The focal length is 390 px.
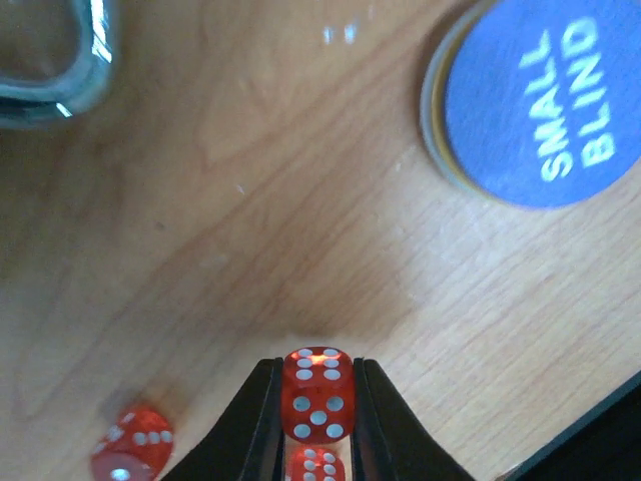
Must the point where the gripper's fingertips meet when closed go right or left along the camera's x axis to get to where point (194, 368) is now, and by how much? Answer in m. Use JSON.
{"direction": "left", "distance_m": 0.036}

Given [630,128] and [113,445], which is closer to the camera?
[630,128]

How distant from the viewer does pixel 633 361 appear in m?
0.111

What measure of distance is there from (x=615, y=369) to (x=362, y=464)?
8.5 cm

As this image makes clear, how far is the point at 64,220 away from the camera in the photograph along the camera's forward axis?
0.101 m

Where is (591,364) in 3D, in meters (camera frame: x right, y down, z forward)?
(0.079, 0.035, 0.112)

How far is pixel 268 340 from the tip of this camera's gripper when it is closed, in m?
0.022

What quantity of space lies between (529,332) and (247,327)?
0.079 m

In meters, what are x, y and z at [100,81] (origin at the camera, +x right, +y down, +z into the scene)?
(-0.047, -0.035, 0.084)

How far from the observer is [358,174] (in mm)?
98

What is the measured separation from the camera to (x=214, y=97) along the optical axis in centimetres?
9.3

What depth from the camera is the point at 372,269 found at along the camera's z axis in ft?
0.341

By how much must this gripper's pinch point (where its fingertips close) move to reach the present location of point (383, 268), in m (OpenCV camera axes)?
(0.017, -0.028, 0.009)

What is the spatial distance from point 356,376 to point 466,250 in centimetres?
4.5

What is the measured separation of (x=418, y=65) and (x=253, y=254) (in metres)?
0.061

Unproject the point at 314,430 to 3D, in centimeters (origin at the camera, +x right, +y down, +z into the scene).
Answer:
(0.0, 4.0, 8.4)

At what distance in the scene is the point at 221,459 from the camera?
53mm

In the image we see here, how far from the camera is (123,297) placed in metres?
0.106

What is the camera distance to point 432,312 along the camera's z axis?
0.352ft

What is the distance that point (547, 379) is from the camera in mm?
113

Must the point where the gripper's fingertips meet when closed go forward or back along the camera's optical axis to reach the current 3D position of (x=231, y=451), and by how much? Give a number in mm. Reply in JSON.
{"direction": "back", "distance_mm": 40}

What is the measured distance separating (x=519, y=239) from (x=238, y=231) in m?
0.073

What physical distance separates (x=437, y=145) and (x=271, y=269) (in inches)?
2.02

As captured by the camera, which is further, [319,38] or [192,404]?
[192,404]
